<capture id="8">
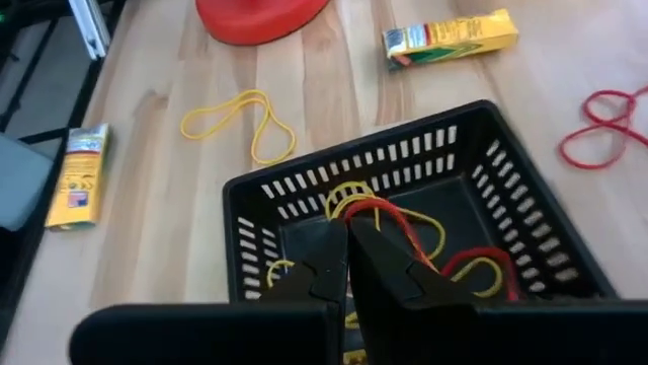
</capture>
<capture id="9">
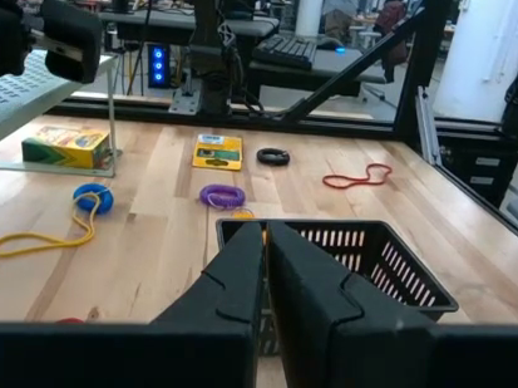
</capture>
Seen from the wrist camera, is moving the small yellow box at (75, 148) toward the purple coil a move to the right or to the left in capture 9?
right
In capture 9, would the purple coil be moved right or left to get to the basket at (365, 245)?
right
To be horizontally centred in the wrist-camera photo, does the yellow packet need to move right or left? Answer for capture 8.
left
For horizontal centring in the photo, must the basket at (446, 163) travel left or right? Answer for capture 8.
left
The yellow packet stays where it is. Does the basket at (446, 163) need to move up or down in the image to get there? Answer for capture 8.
up
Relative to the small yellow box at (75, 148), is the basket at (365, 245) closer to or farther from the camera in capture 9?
closer
